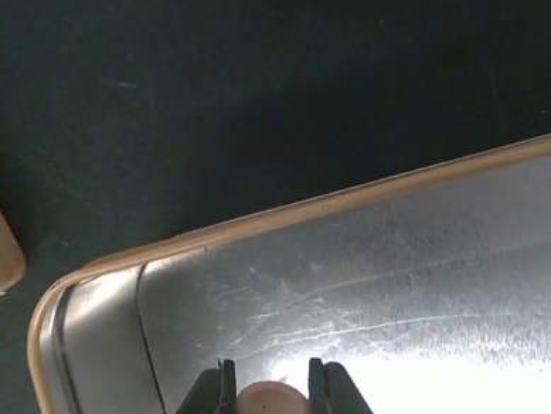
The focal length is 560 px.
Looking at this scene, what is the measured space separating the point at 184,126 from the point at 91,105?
0.108ft

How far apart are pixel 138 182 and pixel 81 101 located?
0.106 feet

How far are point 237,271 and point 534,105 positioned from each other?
0.306 feet

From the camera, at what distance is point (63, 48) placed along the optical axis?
0.577 feet

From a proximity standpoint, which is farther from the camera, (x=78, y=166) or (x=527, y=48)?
(x=78, y=166)

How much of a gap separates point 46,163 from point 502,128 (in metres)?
0.140

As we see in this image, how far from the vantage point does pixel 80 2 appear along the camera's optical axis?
0.568 feet

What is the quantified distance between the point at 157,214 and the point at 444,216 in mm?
85

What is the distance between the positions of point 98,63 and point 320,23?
0.071 meters

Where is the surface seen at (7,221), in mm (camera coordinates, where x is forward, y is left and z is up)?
(185, 91, -5)

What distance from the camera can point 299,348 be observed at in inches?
6.41

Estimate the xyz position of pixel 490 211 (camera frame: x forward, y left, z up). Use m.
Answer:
(0.148, -0.057, -0.001)

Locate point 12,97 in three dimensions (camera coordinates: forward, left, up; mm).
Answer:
(181, 88, 37)

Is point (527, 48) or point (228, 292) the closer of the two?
point (527, 48)

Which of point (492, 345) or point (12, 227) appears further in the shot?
point (12, 227)

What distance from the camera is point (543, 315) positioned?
14.7 cm

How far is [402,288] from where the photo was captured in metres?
0.155

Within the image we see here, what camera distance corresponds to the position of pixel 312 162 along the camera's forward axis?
0.160m

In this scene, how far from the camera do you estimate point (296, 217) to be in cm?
10.6

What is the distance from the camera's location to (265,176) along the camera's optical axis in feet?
0.537

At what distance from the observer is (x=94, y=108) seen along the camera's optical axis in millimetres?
175
